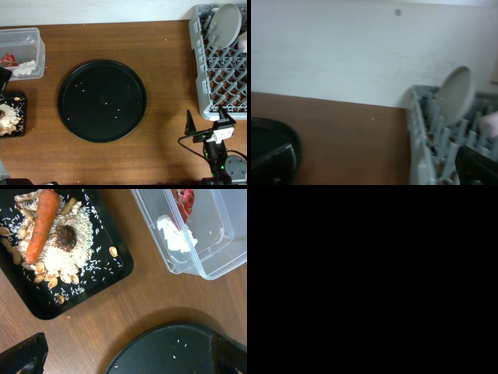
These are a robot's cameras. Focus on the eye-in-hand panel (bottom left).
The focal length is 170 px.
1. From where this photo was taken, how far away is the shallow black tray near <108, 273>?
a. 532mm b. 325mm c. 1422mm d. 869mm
b
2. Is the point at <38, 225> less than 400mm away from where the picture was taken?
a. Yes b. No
a
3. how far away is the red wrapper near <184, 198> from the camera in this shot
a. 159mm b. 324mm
b
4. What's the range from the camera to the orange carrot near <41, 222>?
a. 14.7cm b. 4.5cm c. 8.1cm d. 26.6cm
d
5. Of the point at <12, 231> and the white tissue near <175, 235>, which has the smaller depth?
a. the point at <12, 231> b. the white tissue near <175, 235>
a
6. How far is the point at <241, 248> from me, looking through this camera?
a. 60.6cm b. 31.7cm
b
